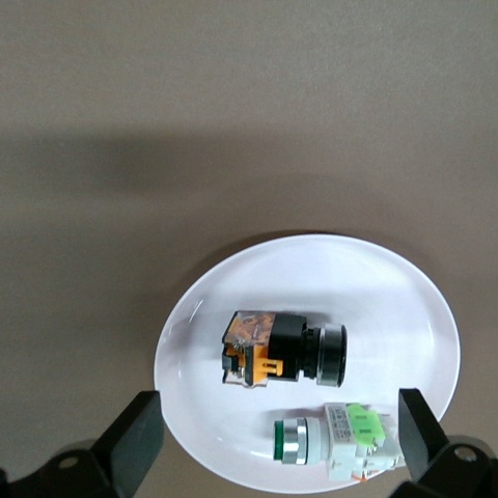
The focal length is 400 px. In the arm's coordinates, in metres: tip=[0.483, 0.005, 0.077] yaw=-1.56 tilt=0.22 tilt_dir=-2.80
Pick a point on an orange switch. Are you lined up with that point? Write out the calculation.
Orange switch: pixel (283, 350)
Where the gripper would land: (277, 330)
Gap right in the picture ~ 0.003 m
Gap up in the picture ~ -0.008 m
Picture right, in the arm's axes = (cos(yaw), sin(yaw)) = (cos(-1.56), sin(-1.56)) = (0.011, -1.000)
Picture up, in the arm's axes = (-sin(yaw), cos(yaw)) = (1.000, 0.011)
Move = gap right * picture right + gap up * picture up = 0.003 * (0.011, -1.000) + (-0.008) * (1.000, 0.011) = (-0.008, -0.003) m
Target = tip + move = (0.483, 0.005) + (-0.008, -0.003) = (0.475, 0.002) m
Distance to move = sqrt((-0.008)**2 + (-0.003)**2) = 0.009 m
Lined up (within 0.02 m)? 0.009 < 0.02, so yes
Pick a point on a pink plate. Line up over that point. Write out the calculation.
Pink plate: pixel (387, 310)
Where the gripper would land: (277, 330)
Gap right in the picture ~ 0.068 m
Gap up in the picture ~ -0.006 m (as if seen from straight overhead; perspective puts the point's pixel above the landing spot)
Picture right, in the arm's axes = (cos(yaw), sin(yaw)) = (cos(-1.56), sin(-1.56)) = (0.011, -1.000)
Picture up, in the arm's axes = (-sin(yaw), cos(yaw)) = (1.000, 0.011)
Move = gap right * picture right + gap up * picture up = 0.068 * (0.011, -1.000) + (-0.006) * (1.000, 0.011) = (-0.005, -0.068) m
Target = tip + move = (0.483, 0.005) + (-0.005, -0.068) = (0.478, -0.063) m
Distance to move = sqrt((-0.005)**2 + (-0.068)**2) = 0.068 m
Already lined up (within 0.02 m)? 0.068 >= 0.02, so no
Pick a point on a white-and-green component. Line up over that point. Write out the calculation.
White-and-green component: pixel (340, 441)
Where the gripper would land: (277, 330)
Gap right in the picture ~ 0.036 m
Gap up in the picture ~ -0.079 m
Picture right, in the arm's axes = (cos(yaw), sin(yaw)) = (cos(-1.56), sin(-1.56)) = (0.011, -1.000)
Picture up, in the arm's axes = (-sin(yaw), cos(yaw)) = (1.000, 0.011)
Move = gap right * picture right + gap up * picture up = 0.036 * (0.011, -1.000) + (-0.079) * (1.000, 0.011) = (-0.079, -0.037) m
Target = tip + move = (0.483, 0.005) + (-0.079, -0.037) = (0.404, -0.032) m
Distance to move = sqrt((-0.079)**2 + (-0.037)**2) = 0.087 m
Already lined up (within 0.02 m)? 0.087 >= 0.02, so no
